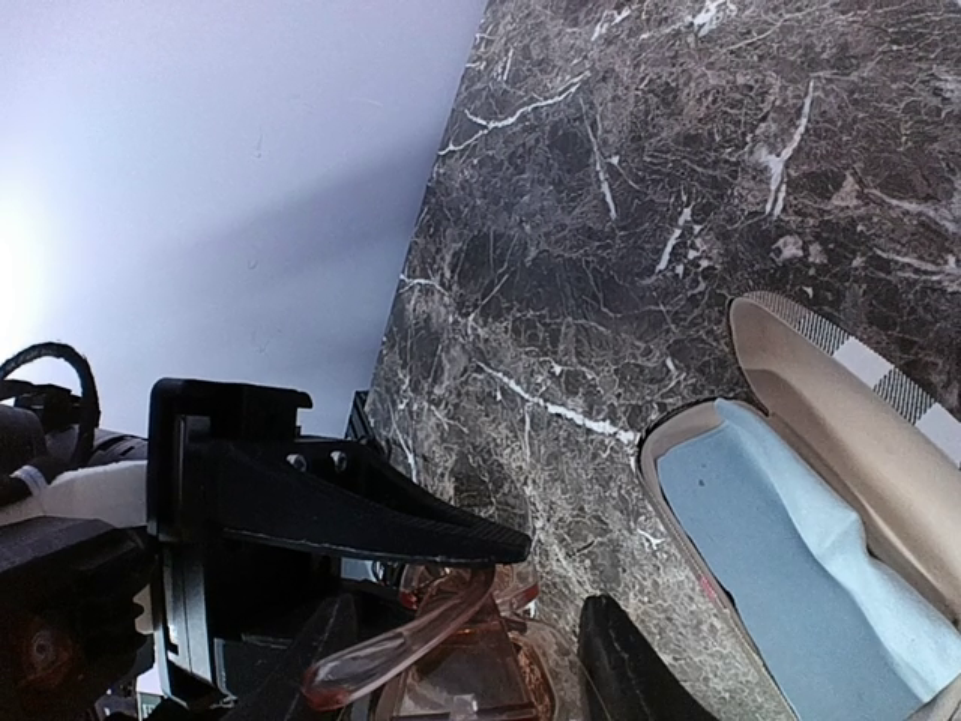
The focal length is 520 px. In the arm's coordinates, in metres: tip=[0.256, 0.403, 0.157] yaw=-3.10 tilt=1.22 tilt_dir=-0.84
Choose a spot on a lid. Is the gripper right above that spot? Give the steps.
Lid: at (876, 458)
Going straight down, the gripper lands at: (756, 573)
Offset right in the picture ≈ 0.040 m
Offset up in the picture ≈ 0.031 m
Picture right, in the arm's axes = (cos(yaw), sin(yaw)) = (cos(-3.10), sin(-3.10)) = (-0.999, -0.042)
Picture up, in the arm's axes = (-sin(yaw), cos(yaw)) = (0.042, -0.999)
Move = offset right × picture right + offset up × picture up = 0.040 × (-0.999, -0.042) + 0.031 × (0.042, -0.999) = (-0.039, -0.033) m
New position = tip + move = (0.256, 0.403) + (-0.039, -0.033) = (0.217, 0.370) m
Length of the move = √((-0.039)² + (-0.033)²) = 0.051 m
Lined up (within 0.02 m)? 0.051 ≥ 0.02, so no
